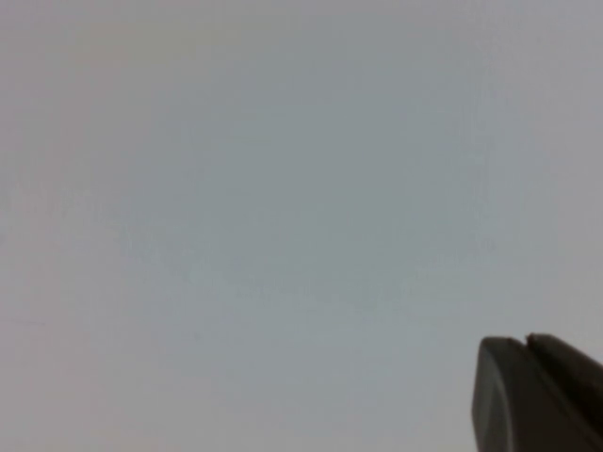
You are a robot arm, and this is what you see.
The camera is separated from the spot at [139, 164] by 33.1 centimeters.
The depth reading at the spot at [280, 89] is 32.5 centimeters.
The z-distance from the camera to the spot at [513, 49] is 31.8 centimeters.
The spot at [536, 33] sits 31.7 centimeters from the camera.
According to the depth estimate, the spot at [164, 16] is 32.6 centimeters from the camera.
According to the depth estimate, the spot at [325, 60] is 32.3 centimeters from the camera.
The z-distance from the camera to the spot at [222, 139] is 32.9 centimeters.
